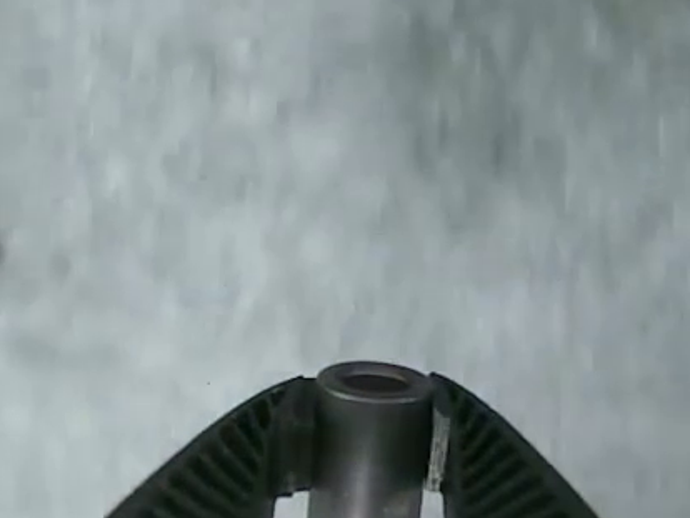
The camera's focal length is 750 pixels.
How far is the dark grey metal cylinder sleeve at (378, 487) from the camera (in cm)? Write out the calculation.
Physical size ≈ 1.8 cm
Edges: (312, 483), (421, 491)
Size in pixels = √((421 − 312)² + (491 − 483)²) = 109 px
Depth = focal length × physical size ÷ size in pixels = 750 × 1.8 ÷ 109 = 12.4 cm
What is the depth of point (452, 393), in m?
0.129
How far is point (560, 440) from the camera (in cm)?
19.0
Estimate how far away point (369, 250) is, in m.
0.172
